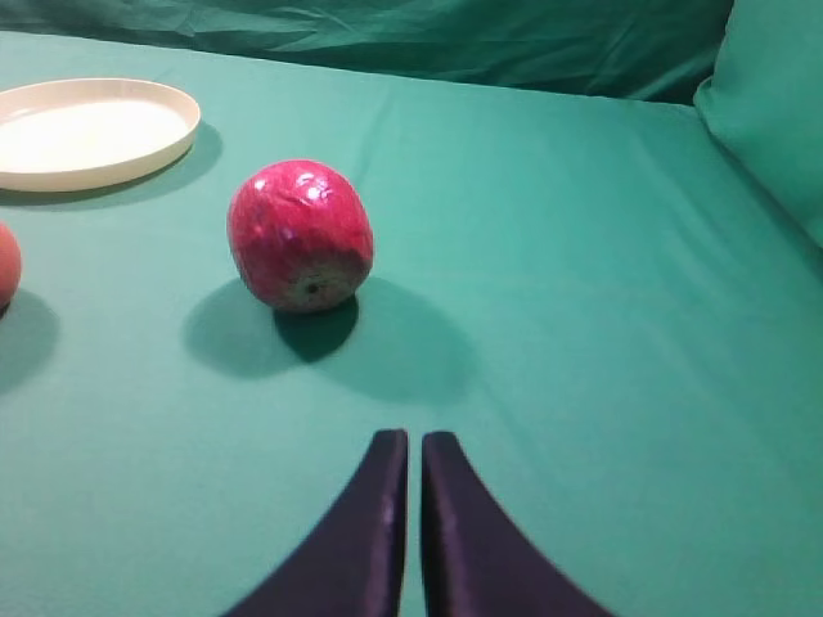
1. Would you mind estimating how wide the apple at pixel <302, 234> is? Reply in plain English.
To fit around the apple at pixel <302, 234>, the fingers should spread 7.1 centimetres.
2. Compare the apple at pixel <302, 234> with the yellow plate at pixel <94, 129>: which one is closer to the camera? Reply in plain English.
Of the apple at pixel <302, 234> and the yellow plate at pixel <94, 129>, nearest the camera position is the apple.
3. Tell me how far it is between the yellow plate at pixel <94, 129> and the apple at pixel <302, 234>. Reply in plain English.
Taking depth into account, the yellow plate at pixel <94, 129> and the apple at pixel <302, 234> are 33.5 centimetres apart.
